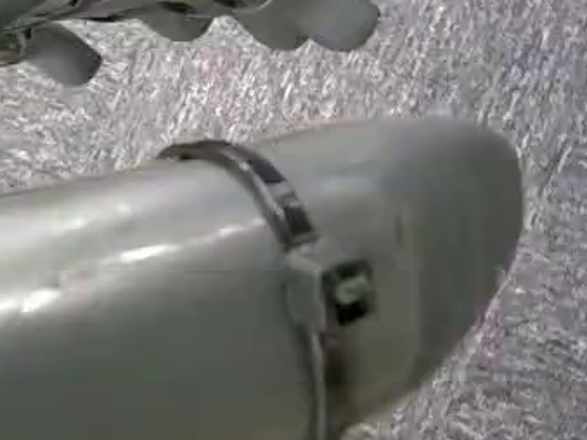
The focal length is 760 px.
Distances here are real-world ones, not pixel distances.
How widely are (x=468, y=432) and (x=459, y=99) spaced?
0.987 ft

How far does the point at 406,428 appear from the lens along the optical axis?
68.2cm

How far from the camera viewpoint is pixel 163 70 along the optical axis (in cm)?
87.9

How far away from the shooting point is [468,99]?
2.393 feet

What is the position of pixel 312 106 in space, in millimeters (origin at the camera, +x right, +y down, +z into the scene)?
(17, -118, 792)

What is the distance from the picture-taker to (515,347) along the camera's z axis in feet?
2.17

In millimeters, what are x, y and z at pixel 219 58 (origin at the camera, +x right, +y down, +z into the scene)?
(-86, -184, 852)

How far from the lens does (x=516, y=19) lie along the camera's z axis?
72.8 centimetres

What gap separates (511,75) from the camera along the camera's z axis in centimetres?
71.7

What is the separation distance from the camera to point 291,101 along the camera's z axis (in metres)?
0.80

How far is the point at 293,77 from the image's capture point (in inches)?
31.78

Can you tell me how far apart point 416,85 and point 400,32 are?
6.2 cm

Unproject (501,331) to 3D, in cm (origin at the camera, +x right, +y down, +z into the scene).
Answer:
(17.3, 9.5, 66.9)

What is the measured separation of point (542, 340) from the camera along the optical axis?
654mm
